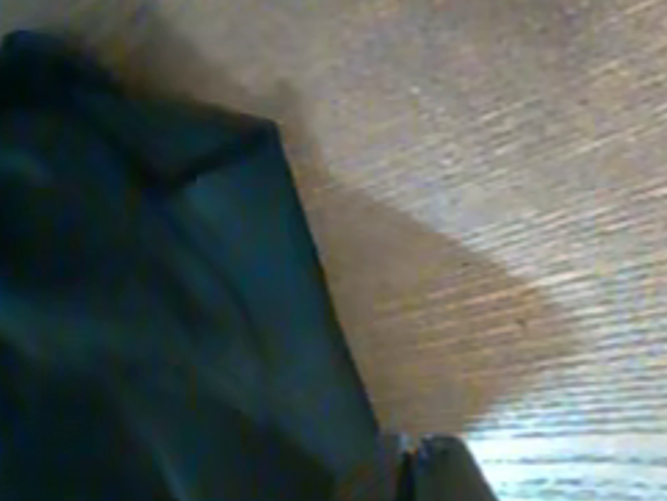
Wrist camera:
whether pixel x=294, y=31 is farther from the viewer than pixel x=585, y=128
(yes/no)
yes

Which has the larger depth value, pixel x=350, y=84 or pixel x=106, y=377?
pixel x=106, y=377

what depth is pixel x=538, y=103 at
7.1 inches

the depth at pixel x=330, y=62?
8.4 inches

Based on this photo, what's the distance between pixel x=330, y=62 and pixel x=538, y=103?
2.2 inches

